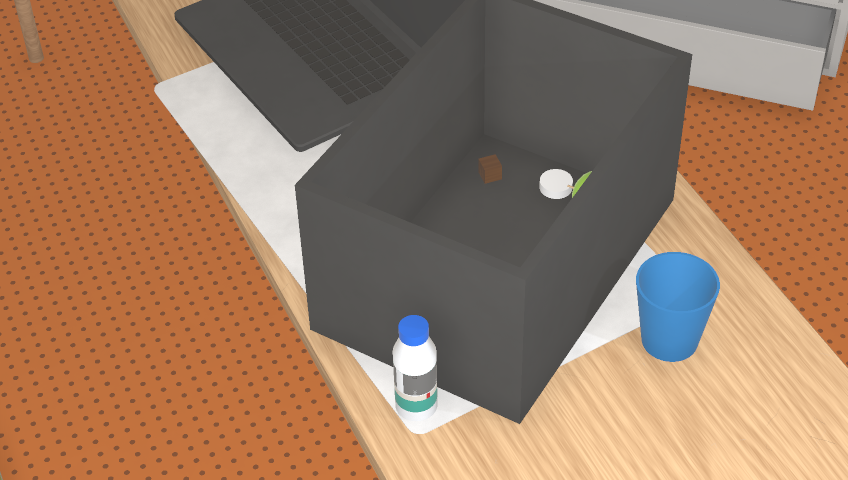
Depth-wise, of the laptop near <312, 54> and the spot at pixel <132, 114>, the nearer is the laptop near <312, 54>.
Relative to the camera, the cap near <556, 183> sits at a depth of 1.9 meters.
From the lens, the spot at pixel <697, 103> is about 2.9 meters away.
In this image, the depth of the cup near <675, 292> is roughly 1.7 meters.
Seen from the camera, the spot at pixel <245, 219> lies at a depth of 1.9 meters.
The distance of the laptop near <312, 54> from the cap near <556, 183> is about 0.4 meters.
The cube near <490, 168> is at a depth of 1.9 meters.
